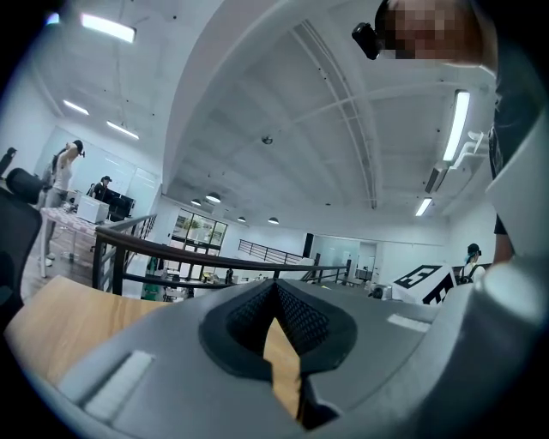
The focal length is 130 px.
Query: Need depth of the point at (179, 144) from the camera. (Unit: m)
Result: about 1.463 m
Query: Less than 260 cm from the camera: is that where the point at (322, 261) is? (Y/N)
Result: N
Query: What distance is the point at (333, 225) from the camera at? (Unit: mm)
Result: about 5275 mm
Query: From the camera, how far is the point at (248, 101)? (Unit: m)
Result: about 1.933 m
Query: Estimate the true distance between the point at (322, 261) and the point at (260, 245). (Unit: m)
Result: about 3.306 m
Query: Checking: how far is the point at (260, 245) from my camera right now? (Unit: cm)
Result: about 666.5 cm
